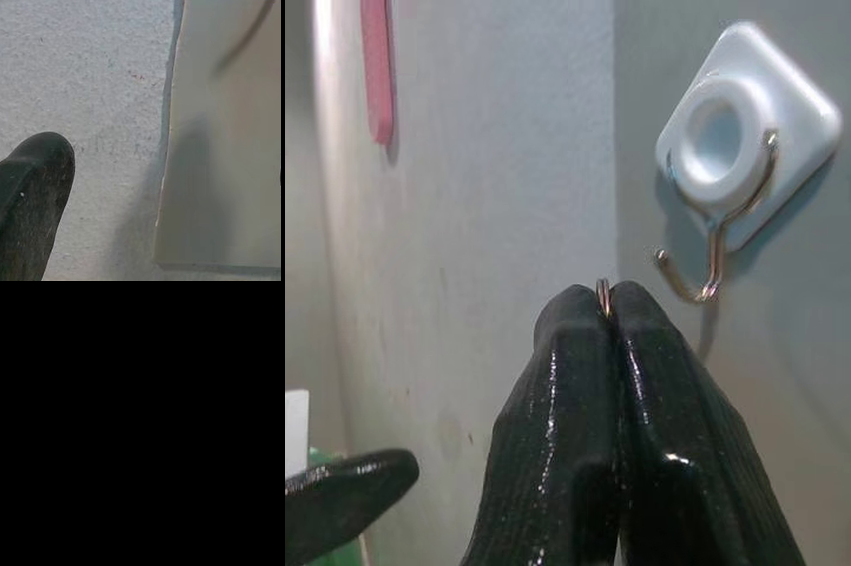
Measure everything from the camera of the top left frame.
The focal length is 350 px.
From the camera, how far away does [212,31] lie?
15.4 centimetres

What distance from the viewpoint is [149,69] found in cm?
16.1

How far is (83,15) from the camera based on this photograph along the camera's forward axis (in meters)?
0.15

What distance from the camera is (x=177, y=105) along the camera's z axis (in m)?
0.17

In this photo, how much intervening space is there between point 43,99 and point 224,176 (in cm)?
9.8

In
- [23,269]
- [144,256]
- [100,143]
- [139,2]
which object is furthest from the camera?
[144,256]

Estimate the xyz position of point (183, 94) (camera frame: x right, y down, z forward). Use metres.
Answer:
(0.021, -0.022, 0.163)

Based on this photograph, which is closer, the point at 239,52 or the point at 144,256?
the point at 239,52

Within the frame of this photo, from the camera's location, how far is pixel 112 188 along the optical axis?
0.591 feet

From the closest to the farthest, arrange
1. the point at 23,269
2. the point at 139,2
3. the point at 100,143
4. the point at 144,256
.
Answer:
1. the point at 23,269
2. the point at 139,2
3. the point at 100,143
4. the point at 144,256

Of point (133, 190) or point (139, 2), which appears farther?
point (133, 190)

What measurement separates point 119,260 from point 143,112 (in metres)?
0.09

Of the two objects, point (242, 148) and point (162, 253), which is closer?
point (242, 148)

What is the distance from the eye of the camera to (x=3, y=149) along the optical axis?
0.17 m

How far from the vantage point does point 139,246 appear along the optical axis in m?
0.19

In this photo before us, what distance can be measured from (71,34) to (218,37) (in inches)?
2.65

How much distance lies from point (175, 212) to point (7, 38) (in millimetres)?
119

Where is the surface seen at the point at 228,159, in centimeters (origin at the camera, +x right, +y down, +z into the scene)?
(4.5, 1.0, 17.4)

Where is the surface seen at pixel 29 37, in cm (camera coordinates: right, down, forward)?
(-5.1, -4.7, 15.6)

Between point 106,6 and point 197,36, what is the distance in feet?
0.14

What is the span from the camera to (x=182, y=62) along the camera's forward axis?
15.8 cm

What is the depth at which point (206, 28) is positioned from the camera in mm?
154

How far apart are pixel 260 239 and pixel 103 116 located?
0.359 feet
